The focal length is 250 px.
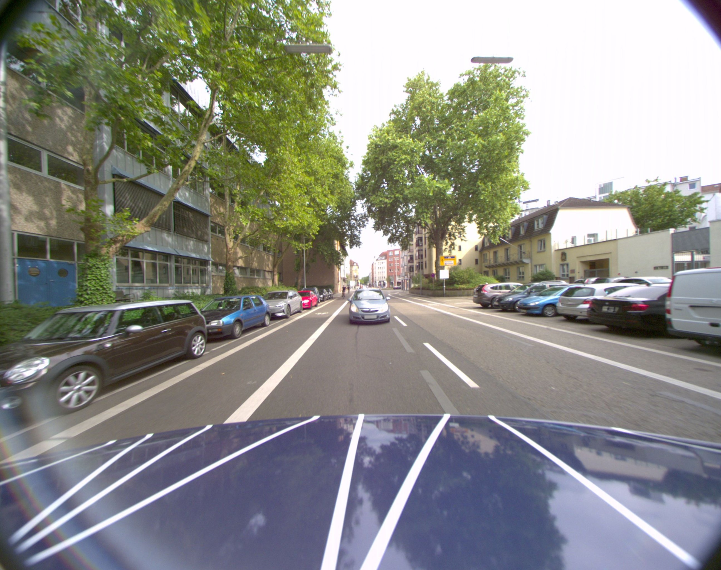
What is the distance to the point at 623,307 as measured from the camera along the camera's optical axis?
724cm

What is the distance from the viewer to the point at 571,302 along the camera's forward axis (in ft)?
31.8

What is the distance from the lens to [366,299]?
12.6 metres

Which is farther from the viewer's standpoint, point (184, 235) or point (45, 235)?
point (184, 235)

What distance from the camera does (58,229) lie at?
1136cm

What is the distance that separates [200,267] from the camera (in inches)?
816

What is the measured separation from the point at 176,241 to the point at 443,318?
18.6 metres

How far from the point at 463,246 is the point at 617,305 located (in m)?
44.1

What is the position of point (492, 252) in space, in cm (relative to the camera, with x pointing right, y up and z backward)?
(2337, 640, -4535)

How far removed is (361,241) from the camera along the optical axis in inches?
1637

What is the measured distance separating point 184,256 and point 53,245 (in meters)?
6.33

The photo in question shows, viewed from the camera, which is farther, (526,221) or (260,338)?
(526,221)

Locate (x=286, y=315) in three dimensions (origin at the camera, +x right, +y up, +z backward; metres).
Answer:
(-3.92, -1.42, -13.14)

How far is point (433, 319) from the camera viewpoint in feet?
39.2

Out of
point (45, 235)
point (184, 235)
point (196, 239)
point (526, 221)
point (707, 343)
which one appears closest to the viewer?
point (707, 343)

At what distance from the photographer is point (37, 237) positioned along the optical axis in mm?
10668

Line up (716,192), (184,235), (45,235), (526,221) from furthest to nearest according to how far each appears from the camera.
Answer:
(716,192) → (526,221) → (184,235) → (45,235)

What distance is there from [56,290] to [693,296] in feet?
70.9

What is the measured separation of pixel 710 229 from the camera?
56.4 feet

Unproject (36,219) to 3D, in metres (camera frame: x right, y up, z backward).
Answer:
(-13.65, 2.86, -10.63)

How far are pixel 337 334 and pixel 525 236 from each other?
3748 centimetres

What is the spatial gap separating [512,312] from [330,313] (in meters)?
10.6

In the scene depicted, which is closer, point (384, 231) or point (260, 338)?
point (260, 338)
